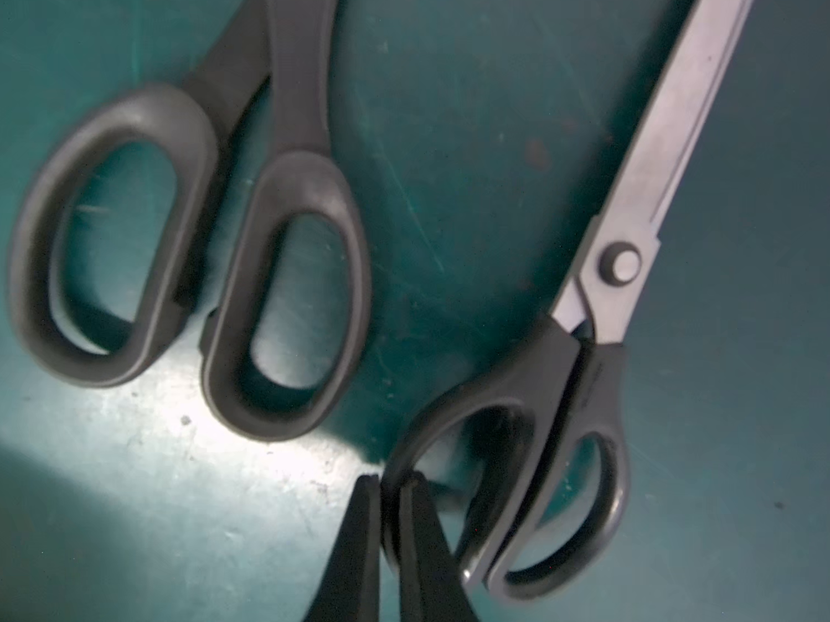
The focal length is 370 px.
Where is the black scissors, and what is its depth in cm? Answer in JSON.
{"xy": [275, 40], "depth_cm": 7.5}
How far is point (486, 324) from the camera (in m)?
0.097
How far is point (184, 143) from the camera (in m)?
0.076
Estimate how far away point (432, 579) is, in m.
0.063
